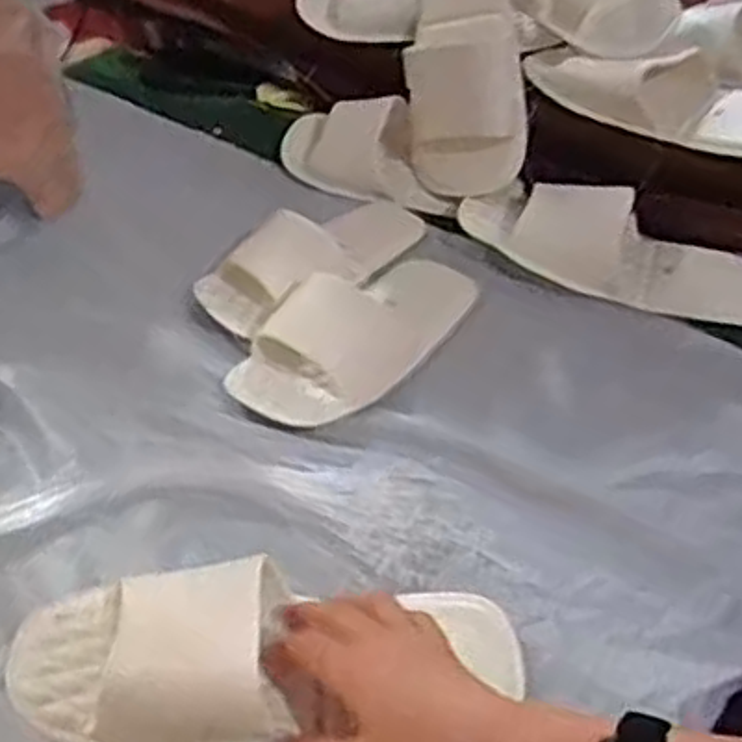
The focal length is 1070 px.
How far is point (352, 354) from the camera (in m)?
0.78
